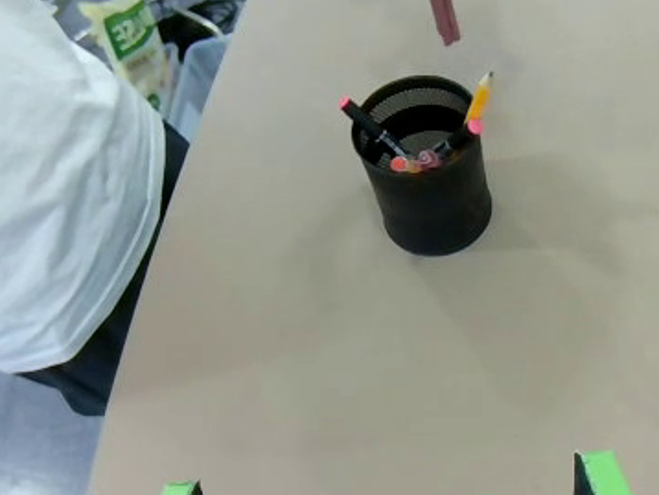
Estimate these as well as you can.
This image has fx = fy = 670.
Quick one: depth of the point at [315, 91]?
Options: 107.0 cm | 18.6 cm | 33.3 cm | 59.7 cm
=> 59.7 cm
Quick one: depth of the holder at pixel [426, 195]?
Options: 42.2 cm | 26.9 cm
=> 42.2 cm
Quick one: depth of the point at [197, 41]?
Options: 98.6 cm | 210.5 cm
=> 210.5 cm
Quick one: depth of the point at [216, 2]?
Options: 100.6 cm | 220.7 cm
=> 220.7 cm
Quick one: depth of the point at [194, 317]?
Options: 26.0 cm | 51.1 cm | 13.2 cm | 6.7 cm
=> 51.1 cm
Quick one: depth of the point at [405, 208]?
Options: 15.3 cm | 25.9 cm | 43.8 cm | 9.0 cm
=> 43.8 cm
